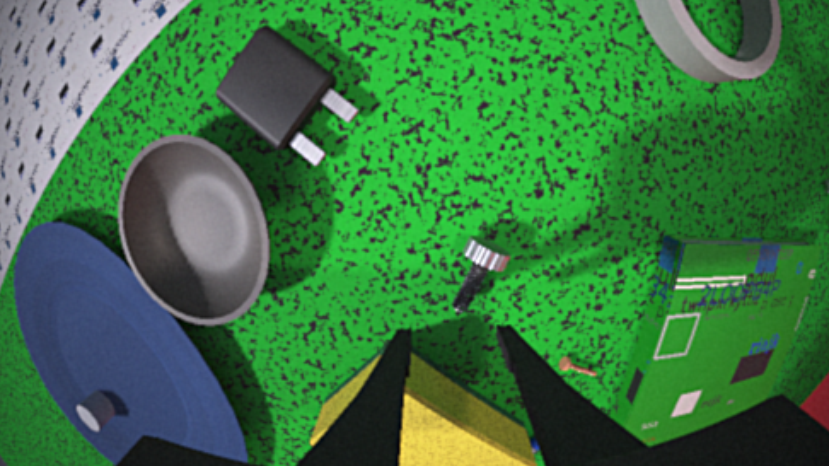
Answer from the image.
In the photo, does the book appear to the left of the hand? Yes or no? No
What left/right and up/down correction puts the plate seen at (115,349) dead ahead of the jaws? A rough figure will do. 217 mm left and 52 mm down in the tool frame.
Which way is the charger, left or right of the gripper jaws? Left, judging by the image.
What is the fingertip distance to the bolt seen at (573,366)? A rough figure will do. The fingertips are 80 mm from the bolt seen at (573,366).
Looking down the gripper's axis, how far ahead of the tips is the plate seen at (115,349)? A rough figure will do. 26 mm from the fingertips.
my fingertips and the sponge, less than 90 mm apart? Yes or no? Yes
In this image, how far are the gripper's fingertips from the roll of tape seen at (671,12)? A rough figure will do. I'd put it at 163 mm.
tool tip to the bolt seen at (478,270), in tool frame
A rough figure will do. 11 mm right, 20 mm up and 15 mm forward, gripper frame.
